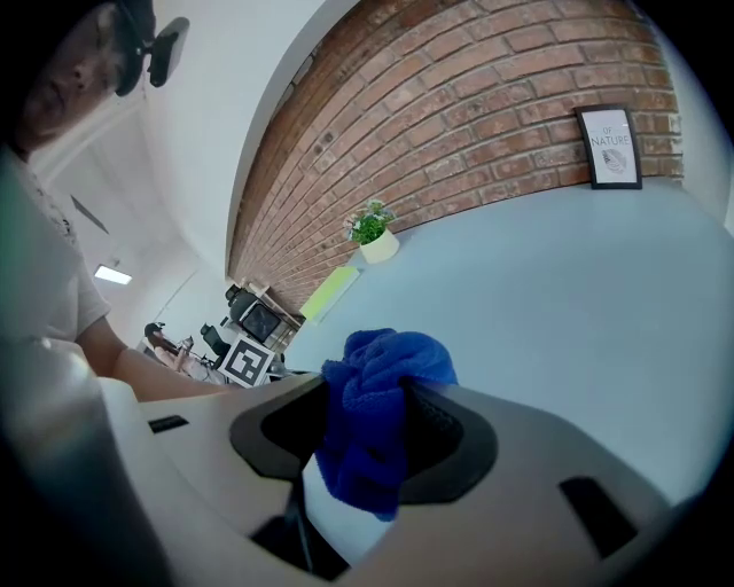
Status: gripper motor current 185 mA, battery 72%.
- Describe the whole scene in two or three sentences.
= A gripper holds a crumpled blue cloth over a pale tabletop beside a brick wall. On the table are a small potted plant with flowers, a yellow-green flat item and a black-framed print. A person wearing a cap is close by on the left, with more of the room and a black-and-white square marker visible in the background.
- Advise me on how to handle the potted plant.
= Grip it gently by the pot rather than the leaves or flowers, and keep it upright.
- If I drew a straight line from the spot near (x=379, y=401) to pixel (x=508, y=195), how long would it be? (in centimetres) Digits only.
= 60.4
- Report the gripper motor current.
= The gripper motor current is 185 mA.
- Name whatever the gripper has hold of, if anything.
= A blue cloth.
